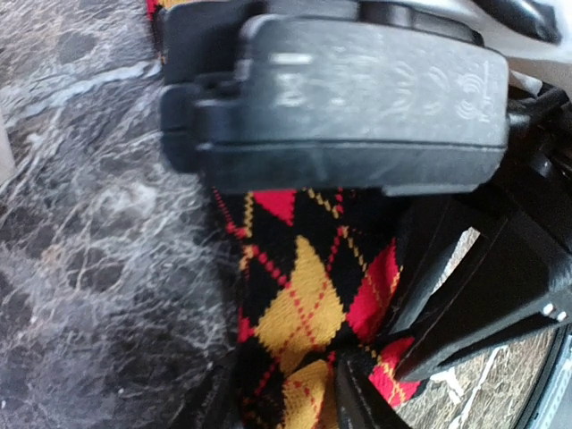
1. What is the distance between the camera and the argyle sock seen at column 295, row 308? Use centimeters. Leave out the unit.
9.6
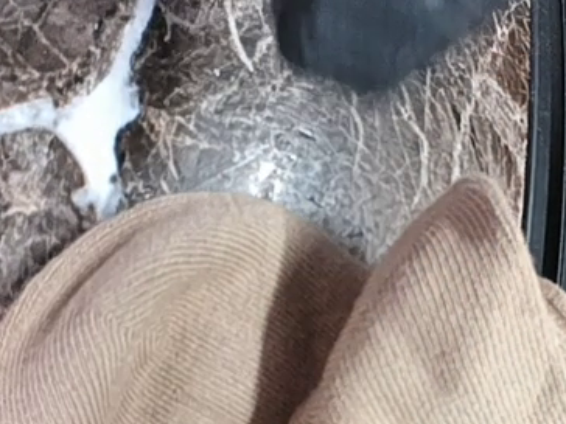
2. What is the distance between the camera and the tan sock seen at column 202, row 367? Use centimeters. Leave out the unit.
8.8
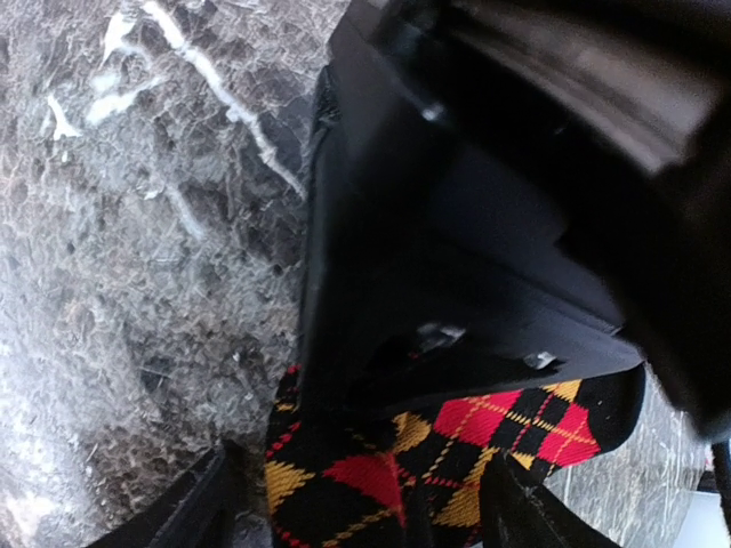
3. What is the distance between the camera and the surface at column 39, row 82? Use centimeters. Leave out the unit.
7.9
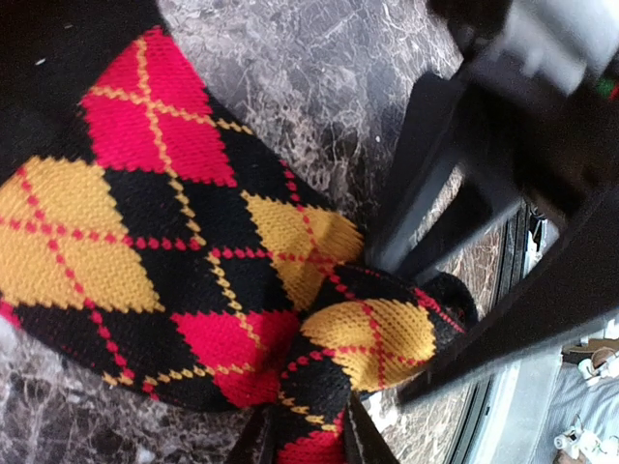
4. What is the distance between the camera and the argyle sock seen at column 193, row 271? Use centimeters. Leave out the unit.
7.9
